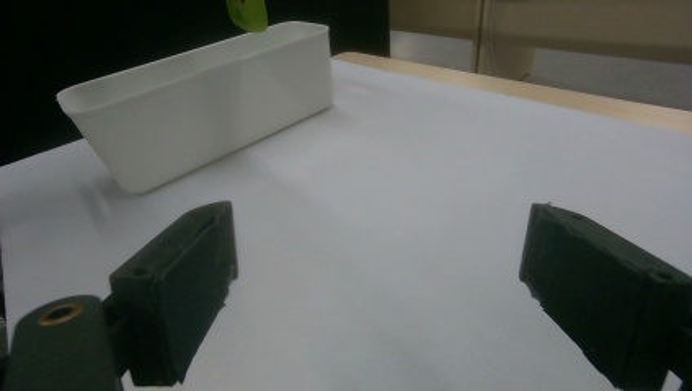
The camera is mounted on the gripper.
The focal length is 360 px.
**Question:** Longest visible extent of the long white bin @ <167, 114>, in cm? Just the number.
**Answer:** 25.7

